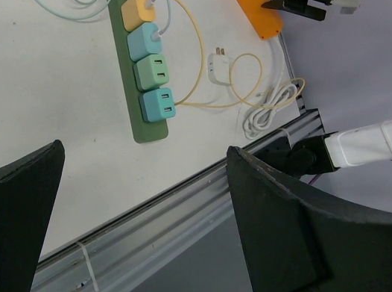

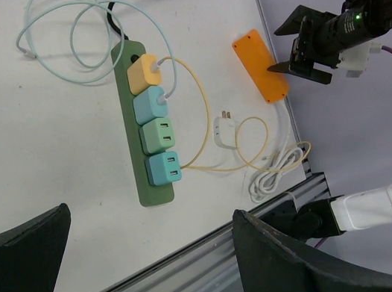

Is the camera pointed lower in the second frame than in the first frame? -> No.
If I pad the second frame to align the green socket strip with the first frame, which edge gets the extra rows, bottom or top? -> Bottom.
